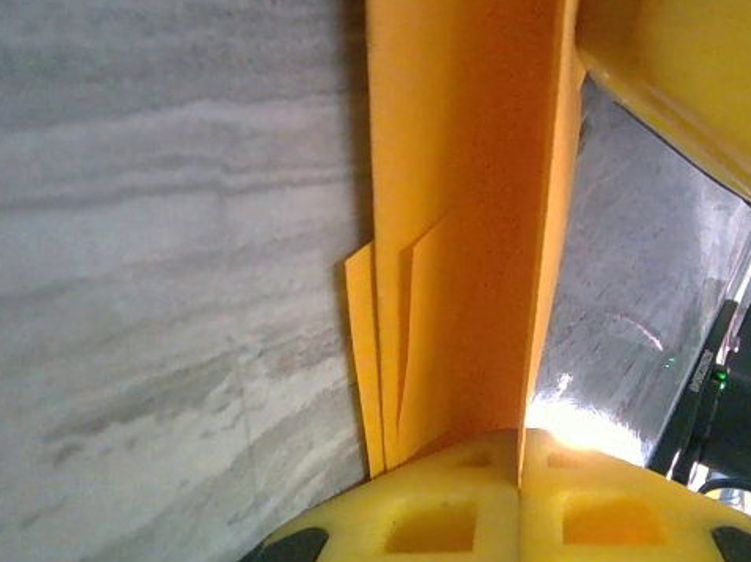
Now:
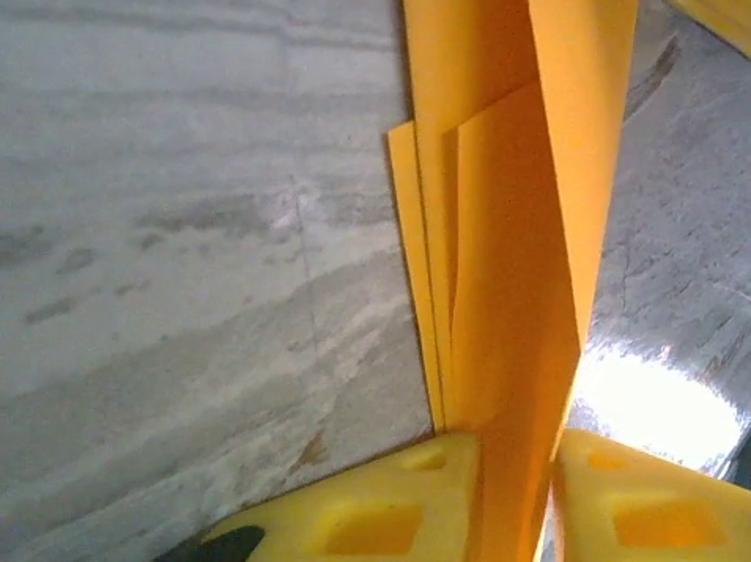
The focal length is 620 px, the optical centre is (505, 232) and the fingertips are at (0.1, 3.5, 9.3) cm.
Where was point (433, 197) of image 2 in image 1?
[389, 316]
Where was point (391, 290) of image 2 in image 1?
[335, 426]
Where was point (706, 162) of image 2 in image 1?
[613, 226]
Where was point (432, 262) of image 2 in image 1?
[383, 383]
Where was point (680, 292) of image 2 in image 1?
[594, 349]
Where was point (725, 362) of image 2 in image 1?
[630, 404]
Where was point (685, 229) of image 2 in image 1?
[597, 291]
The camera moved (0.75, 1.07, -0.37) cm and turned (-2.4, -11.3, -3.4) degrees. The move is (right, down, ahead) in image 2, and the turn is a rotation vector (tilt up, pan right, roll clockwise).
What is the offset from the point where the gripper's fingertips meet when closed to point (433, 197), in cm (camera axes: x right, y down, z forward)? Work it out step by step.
Match in image 1: (389, 316)
Lens distortion: small
With the camera's turn undone = (389, 316) rotated by (2.4, 11.3, 3.4) degrees = (509, 285)
Shift in y = 285 - 197 = 88 px
Pixels from centre = 285 - 232 = 53 px
Depth = (focal length * move down - pixels from centre * move ahead) / shift = (620 * 1.07 - 53 * (-0.37)) / 88 = (663.4 - (-19.61)) / 88 = 683.01 / 88 = 7.8 cm
Right of the camera = (x - centre x) * depth / focal length = (433 - 505) * 7.8 / 620 = -0.9 cm
Down from the camera = (y - centre y) * depth / focal length = (197 - 232) * 7.8 / 620 = -0.4 cm
From the fingertips = (right, down, depth) - fingertips = (-0.9, -0.4, 7.8) - (0.1, 3.5, 9.3) = (-1.0, -3.9, -1.5) cm
If I closed now, would that point be between the fingertips? no
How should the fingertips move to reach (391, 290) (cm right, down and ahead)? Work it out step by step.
Match in image 1: (335, 426)
Lens distortion: small
With the camera's turn undone = (335, 426) rotated by (2.4, 11.3, 3.4) degrees = (453, 385)
Shift in y = 385 - 290 = 95 px
Pixels from centre = 385 - 232 = 153 px
Depth = (focal length * move down - pixels from centre * move ahead) / shift = (620 * 1.07 - 153 * (-0.37)) / 95 = (663.4 - (-56.61)) / 95 = 720.01 / 95 = 7.6 cm
Right of the camera = (x - centre x) * depth / focal length = (391 - 505) * 7.6 / 620 = -1.4 cm
Down from the camera = (y - centre y) * depth / focal length = (290 - 232) * 7.6 / 620 = 0.7 cm
From the fingertips = (right, down, depth) - fingertips = (-1.4, 0.7, 7.6) - (0.1, 3.5, 9.3) = (-1.5, -2.8, -1.7) cm
If I closed now, would that point be between the fingertips? no
